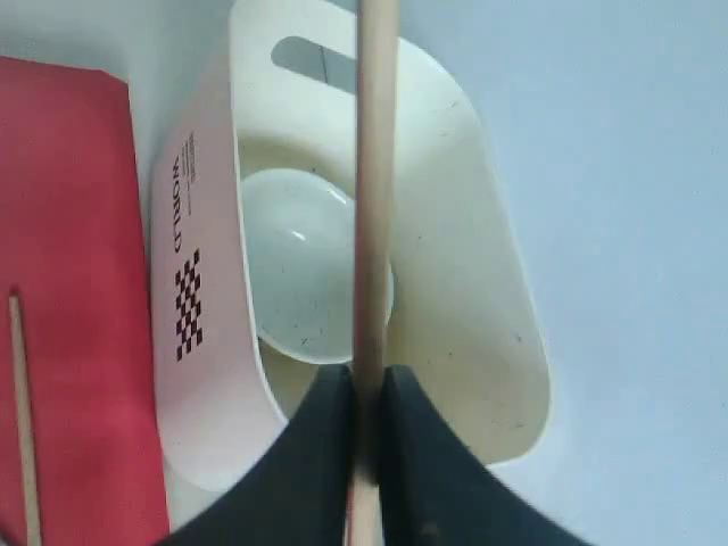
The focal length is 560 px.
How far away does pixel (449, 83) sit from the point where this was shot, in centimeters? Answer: Around 36.4 centimeters.
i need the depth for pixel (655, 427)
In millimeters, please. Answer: Close to 259 millimeters.
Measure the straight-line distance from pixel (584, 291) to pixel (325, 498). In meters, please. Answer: Somewhere around 0.255 meters.
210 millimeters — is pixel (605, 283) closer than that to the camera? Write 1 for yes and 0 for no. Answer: 0
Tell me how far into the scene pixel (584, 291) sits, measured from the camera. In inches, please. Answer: 11.6 inches, roughly.
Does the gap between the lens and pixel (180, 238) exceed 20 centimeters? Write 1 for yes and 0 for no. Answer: 1
